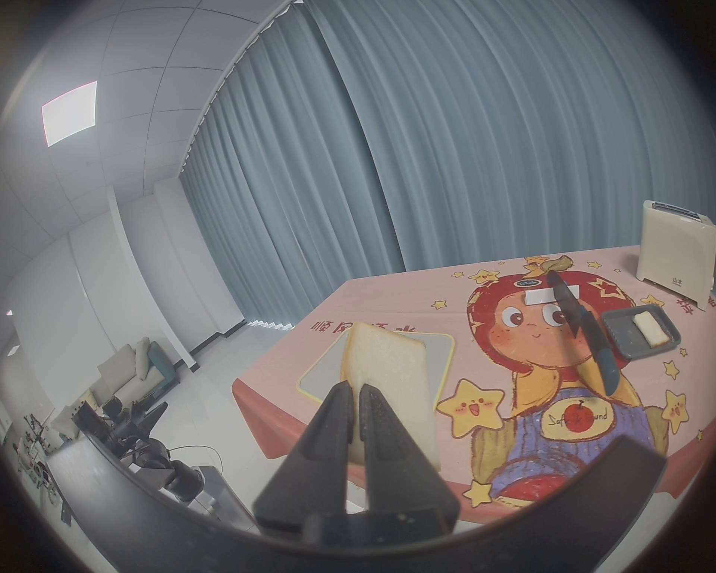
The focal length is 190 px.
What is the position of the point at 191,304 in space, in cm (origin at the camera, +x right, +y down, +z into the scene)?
(-274.8, 28.5, 258.3)

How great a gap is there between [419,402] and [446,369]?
0.205 meters

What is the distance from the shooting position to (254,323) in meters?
3.004

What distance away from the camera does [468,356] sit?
0.883 ft

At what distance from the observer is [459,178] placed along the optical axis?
2.687 feet

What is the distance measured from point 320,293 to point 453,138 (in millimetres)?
1528

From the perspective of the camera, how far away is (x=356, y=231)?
1233mm

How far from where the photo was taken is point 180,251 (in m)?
2.357

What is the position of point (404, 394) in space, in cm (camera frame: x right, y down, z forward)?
(2.4, 5.7, 9.3)

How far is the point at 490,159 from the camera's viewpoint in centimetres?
70.3

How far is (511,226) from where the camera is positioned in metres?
0.793

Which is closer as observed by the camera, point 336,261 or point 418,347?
point 418,347

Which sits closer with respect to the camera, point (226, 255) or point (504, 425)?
point (504, 425)

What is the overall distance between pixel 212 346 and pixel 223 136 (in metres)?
3.074

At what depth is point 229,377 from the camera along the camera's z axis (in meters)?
1.834

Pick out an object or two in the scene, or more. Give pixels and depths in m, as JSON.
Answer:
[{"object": "bread slice", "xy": [396, 372], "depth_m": 0.098}]

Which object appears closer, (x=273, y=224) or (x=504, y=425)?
(x=504, y=425)

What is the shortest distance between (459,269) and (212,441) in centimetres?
203.9
